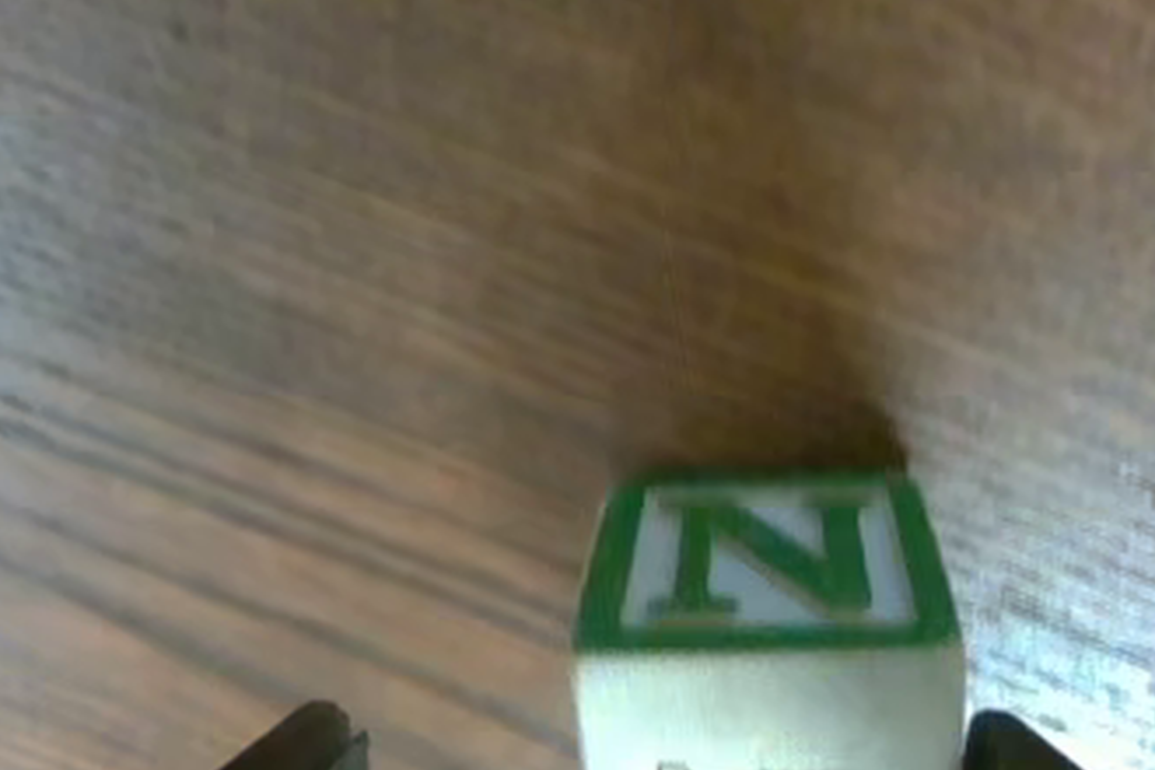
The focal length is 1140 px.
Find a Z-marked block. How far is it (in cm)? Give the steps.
Position in the image: (768, 621)
Endpoints: (579, 715), (960, 715)
Size in the image = 960 - 579 = 381 px
True size ≈ 3.0 cm
Depth = focal length · true size / size in the image = 1140 · 3.0 / 381 = 9.0 cm
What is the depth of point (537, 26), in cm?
9.7
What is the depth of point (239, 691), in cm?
12.4
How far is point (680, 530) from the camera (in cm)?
10.3
